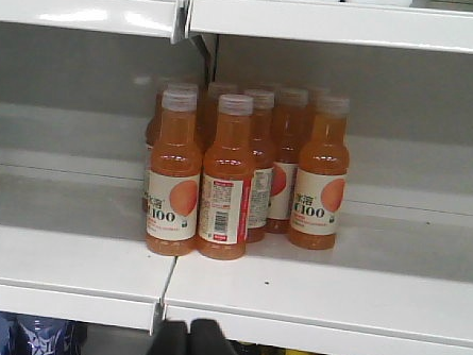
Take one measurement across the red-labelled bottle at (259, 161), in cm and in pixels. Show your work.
Actual size ≈ 19.6 cm
Opposite edges: (259, 89), (261, 238)
Apparent size = √((261 - 259)² + (238 - 89)²) = 149 px
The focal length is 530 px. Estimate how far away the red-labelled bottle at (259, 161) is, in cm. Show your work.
Depth = focal length · actual size / apparent size = 530 · 19.6 / 149 = 69.7 cm
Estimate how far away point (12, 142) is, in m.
0.878
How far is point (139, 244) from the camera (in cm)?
67.9
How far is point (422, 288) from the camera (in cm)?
62.4
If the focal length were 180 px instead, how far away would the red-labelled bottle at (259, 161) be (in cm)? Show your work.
Depth = focal length · actual size / apparent size = 180 · 19.6 / 149 = 23.7 cm
